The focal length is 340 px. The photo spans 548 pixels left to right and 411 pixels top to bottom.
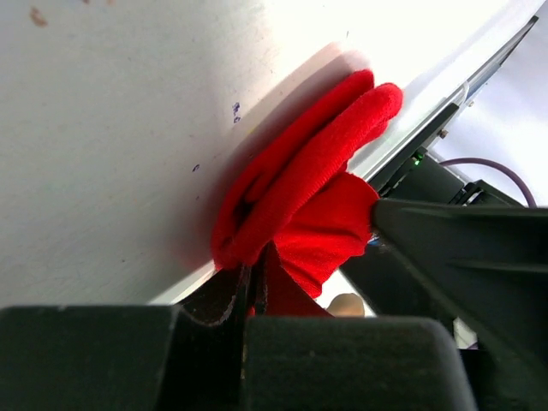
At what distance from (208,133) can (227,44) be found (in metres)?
0.02

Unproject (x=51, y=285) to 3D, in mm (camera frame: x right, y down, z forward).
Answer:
(-48, 17, 71)

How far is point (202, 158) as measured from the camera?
80 mm

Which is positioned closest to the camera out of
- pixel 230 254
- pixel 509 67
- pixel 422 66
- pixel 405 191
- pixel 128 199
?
pixel 128 199

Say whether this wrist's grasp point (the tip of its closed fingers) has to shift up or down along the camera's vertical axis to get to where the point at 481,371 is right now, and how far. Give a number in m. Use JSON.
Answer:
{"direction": "down", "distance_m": 0.064}

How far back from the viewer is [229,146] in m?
0.09

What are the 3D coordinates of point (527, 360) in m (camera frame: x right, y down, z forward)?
(0.089, 0.053, 0.116)

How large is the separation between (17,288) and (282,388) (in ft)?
0.20

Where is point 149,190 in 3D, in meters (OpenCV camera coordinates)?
(-0.027, -0.004, 0.073)

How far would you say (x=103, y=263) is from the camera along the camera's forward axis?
8.0 centimetres

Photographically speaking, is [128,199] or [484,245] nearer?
[128,199]

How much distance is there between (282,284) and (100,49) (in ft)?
0.23

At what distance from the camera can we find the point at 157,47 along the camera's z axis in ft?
0.16

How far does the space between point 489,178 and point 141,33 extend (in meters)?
0.71

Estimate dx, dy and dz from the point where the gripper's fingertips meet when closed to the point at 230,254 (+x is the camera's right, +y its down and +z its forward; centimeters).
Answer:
(-0.9, -0.1, -3.2)

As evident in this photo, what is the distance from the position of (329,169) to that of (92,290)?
0.244 feet

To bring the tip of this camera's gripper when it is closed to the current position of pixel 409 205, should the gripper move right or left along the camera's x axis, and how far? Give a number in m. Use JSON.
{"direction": "right", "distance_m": 0.064}

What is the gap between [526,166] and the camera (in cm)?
56.1

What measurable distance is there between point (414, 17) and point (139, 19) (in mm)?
106

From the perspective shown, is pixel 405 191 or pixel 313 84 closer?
pixel 313 84

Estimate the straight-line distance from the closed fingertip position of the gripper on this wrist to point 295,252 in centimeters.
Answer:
1.8

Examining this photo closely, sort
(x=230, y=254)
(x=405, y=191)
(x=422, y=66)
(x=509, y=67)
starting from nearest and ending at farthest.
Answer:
(x=230, y=254) < (x=422, y=66) < (x=405, y=191) < (x=509, y=67)

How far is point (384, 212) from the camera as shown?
0.14 m

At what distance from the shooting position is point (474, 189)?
326 millimetres

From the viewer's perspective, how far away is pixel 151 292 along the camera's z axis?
116 mm

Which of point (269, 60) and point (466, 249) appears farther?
point (466, 249)

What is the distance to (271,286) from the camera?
9.1 cm
